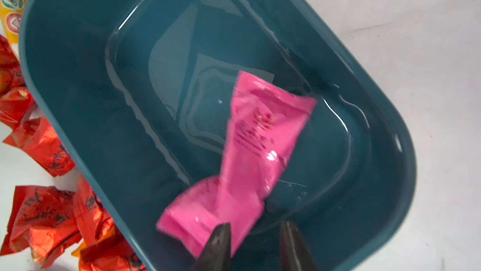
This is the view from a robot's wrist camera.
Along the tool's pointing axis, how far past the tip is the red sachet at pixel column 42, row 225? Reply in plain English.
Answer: Counting only the direction the gripper points, the red sachet at pixel column 42, row 225 is ahead of the jaw tips by 6 cm.
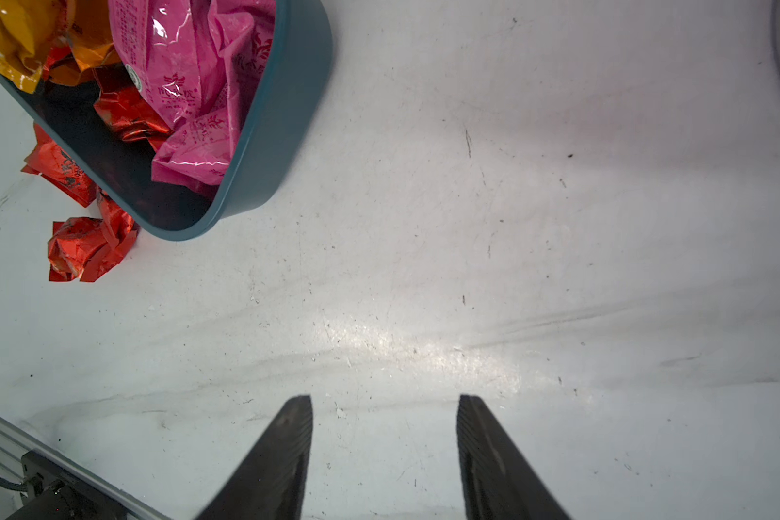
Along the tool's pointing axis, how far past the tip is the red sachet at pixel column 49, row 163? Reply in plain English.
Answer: Counting only the direction the gripper points, the red sachet at pixel column 49, row 163 is ahead of the jaw tips by 19 cm.
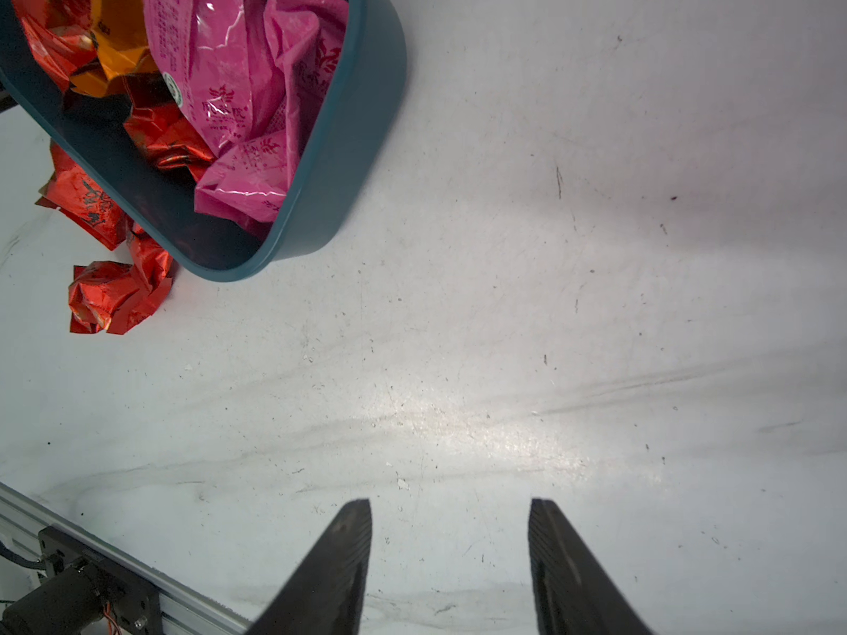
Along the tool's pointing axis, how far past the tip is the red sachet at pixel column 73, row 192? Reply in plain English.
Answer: Counting only the direction the gripper points, the red sachet at pixel column 73, row 192 is ahead of the jaw tips by 19 cm.
